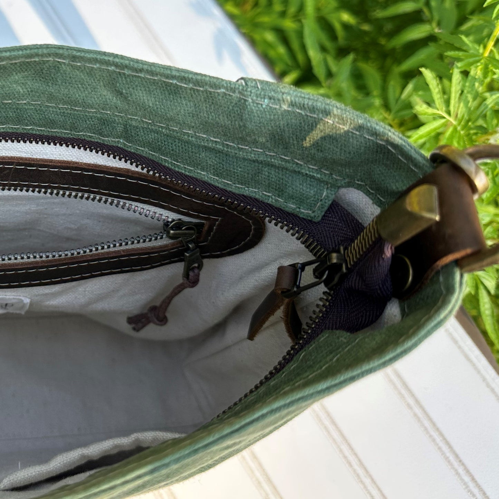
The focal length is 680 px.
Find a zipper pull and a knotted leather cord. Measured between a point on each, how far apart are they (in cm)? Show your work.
Zipper pull: pixel (188, 273), depth ≈ 33.1 cm
Knotted leather cord: pixel (163, 306), depth ≈ 35.5 cm
Difference in the image plane ≈ 2.4 cm
Depth difference = 35.5 - 33.1 = 2.4 cm
Straight-line distance = √(difference in the image plane² + depth difference²) = √(2.4² + 2.4²) = 3.4 cm
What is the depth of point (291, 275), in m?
0.278
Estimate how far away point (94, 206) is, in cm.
31.3
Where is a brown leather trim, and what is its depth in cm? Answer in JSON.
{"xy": [445, 230], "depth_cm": 22.6}
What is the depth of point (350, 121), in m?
0.243
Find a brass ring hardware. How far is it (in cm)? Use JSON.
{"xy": [463, 165], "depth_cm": 22.3}
